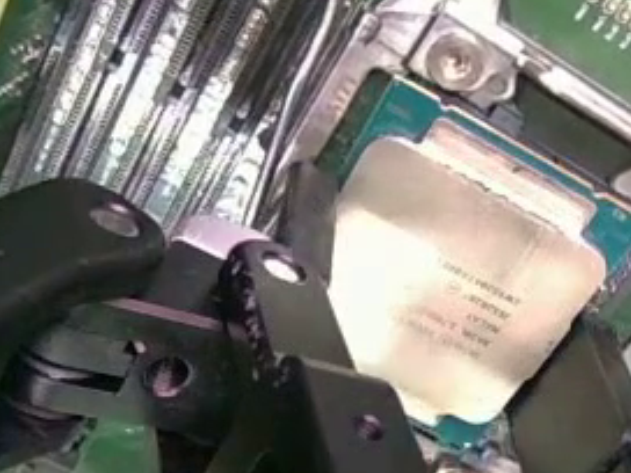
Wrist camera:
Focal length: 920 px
Depth to the cpu at pixel 460,277, please. (Unit: centimeters)
Answer: 14.7 centimeters
How much distance separates the camera from point 495,467? (Unit: centimeters)
Answer: 17.6 centimeters
is point 295,24 closer than 24 centimeters to the camera
Answer: yes
What's the camera depth reading for point 191,386? (Unit: centimeters)
Answer: 10.9 centimeters
How far back from the lens is point 75,82? (Unit: centimeters)
Answer: 15.2 centimeters
What's the camera depth reading for point 613,26? (Unit: centimeters)
Answer: 14.2 centimeters
